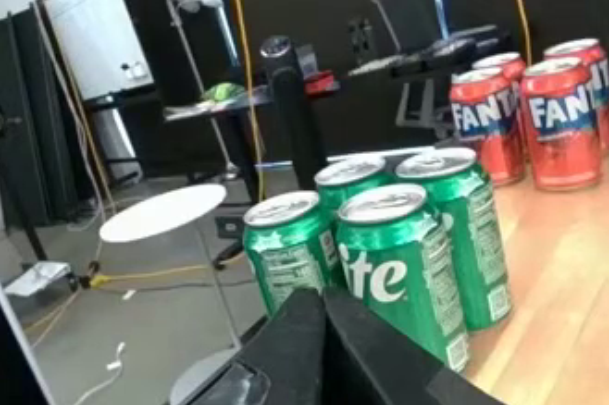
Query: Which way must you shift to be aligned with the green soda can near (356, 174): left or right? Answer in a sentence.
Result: For alignment with the green soda can near (356, 174), the direction of travel is right.
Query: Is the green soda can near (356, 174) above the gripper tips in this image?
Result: Yes.
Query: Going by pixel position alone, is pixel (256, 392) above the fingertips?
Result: No.
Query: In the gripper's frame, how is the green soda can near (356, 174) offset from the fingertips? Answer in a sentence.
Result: The hand-frame displacement from the fingertips to the green soda can near (356, 174) is 53 mm right, 63 mm down and 312 mm forward.
